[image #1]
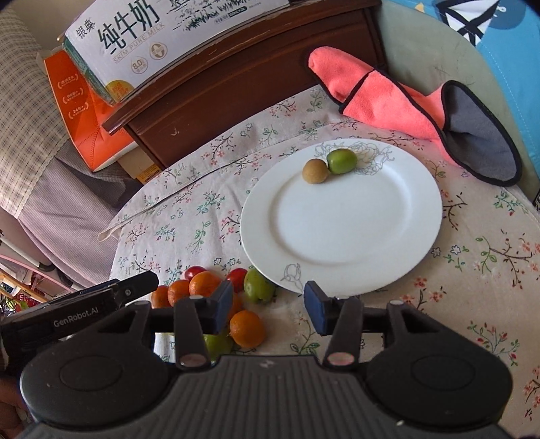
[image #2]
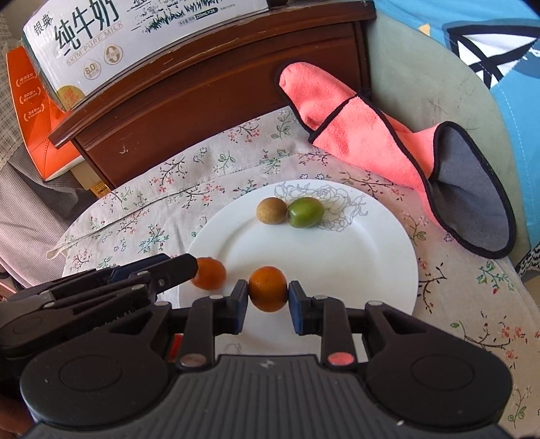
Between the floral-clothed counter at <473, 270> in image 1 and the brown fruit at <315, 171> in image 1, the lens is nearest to the floral-clothed counter.
